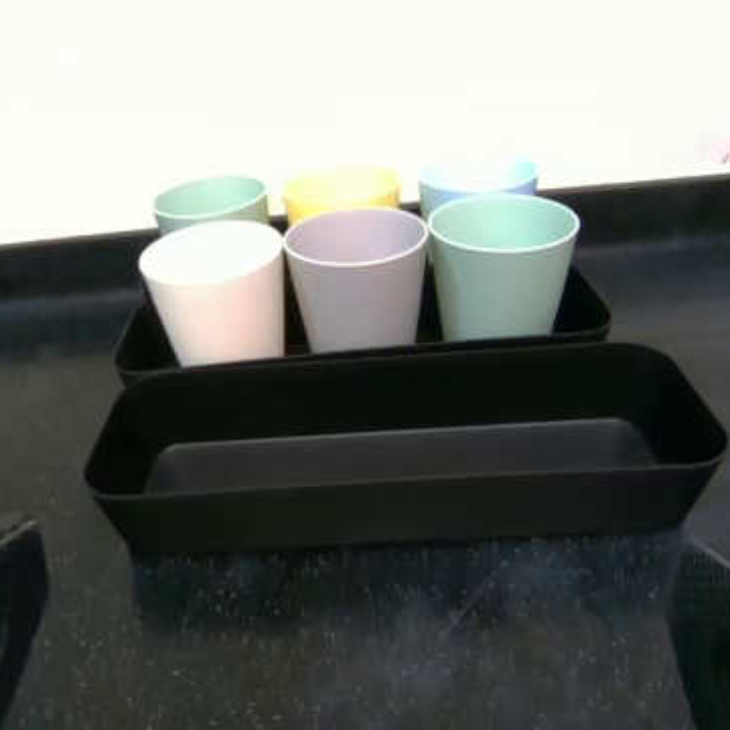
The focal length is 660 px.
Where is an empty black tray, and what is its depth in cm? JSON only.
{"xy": [410, 457], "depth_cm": 32.8}
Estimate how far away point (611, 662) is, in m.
0.23
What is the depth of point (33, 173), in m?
0.49
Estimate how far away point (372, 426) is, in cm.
34.1
